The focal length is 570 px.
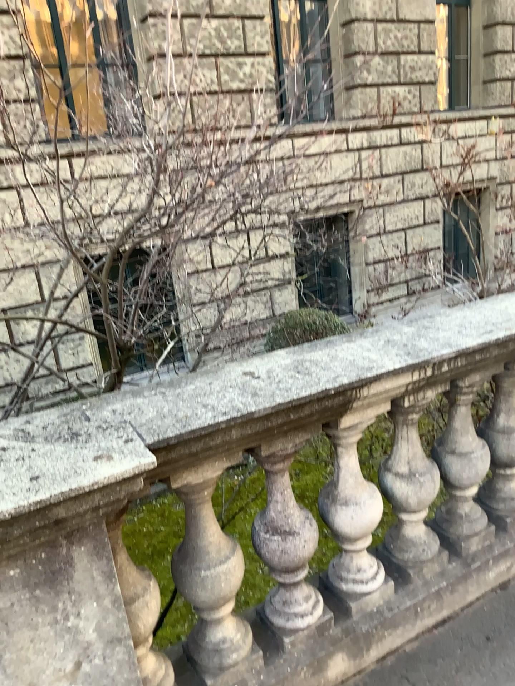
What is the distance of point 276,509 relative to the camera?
166cm

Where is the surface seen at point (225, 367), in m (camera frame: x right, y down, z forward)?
(-0.09, 0.09, 1.58)

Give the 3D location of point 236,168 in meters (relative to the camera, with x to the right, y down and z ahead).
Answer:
(-0.07, -0.54, 1.84)

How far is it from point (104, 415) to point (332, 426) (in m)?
0.64

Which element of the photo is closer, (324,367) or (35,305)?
(324,367)

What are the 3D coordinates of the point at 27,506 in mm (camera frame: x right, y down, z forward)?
(-414, 309, 1025)

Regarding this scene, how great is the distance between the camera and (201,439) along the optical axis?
132 centimetres

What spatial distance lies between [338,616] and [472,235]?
1.95m

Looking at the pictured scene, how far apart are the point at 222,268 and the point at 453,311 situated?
81 cm

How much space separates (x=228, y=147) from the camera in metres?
1.89

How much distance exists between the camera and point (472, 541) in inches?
81.7

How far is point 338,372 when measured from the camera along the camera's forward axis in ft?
4.88

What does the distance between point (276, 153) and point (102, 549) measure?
4.87ft

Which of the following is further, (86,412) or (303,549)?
(303,549)

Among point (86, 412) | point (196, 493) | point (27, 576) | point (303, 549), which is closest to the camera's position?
point (27, 576)

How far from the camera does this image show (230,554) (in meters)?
1.53

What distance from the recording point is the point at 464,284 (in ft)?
9.78

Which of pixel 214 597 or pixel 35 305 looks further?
pixel 35 305

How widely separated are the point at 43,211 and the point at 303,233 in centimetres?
103

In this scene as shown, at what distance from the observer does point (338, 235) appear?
2359 millimetres

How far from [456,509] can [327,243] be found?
1.14m

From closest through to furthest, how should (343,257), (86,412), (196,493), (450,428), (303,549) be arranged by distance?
(86,412) → (196,493) → (303,549) → (450,428) → (343,257)

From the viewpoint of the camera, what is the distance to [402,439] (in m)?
1.92
